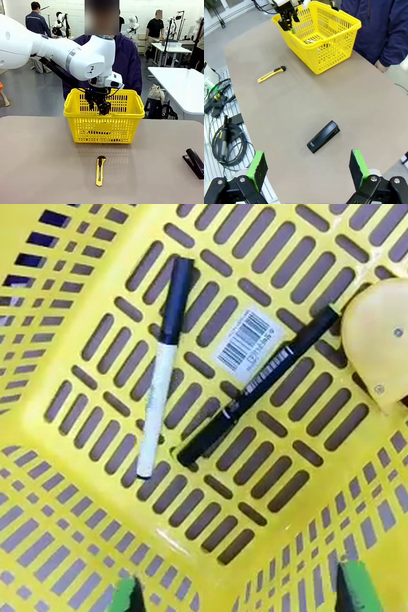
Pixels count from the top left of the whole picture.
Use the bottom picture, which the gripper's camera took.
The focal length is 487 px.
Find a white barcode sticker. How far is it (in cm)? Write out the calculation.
Position in the image: (248, 341)
Opposite edges: (228, 371), (269, 317)
Apparent size = √((269 - 228)² + (371 - 317)²) = 68 px
True size ≈ 4.0 cm
Depth = focal length · true size / apparent size = 487 · 4.0 / 68 = 28.6 cm
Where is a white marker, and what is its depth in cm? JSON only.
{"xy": [159, 364], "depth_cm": 27.9}
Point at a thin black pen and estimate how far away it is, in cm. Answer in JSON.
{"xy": [257, 385], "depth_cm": 26.9}
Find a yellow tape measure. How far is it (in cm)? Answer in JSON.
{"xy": [397, 341], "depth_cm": 22.9}
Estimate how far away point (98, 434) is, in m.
0.313
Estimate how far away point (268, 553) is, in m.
0.301
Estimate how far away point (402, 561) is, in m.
0.174
